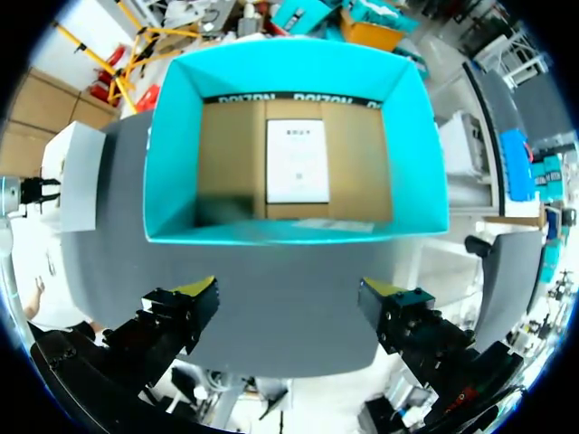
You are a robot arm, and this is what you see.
<question>Could you check which is nearer to the camera, point (357,288) or point (270,80)?
[A] point (357,288) [B] point (270,80)</question>
<answer>[B]</answer>
<question>Could you check which is nearer to the camera, point (422,315) or point (235,136)?
[A] point (235,136) [B] point (422,315)</question>
<answer>[B]</answer>
<question>How much distance separates the camera from point (383,136)?
[A] 95mm [B] 181mm [C] 346mm [D] 50mm</question>
<answer>[C]</answer>
<question>How far is point (297,190) from where the picture was taken?
[A] 175mm [B] 347mm [C] 690mm [D] 1370mm</question>
<answer>[B]</answer>
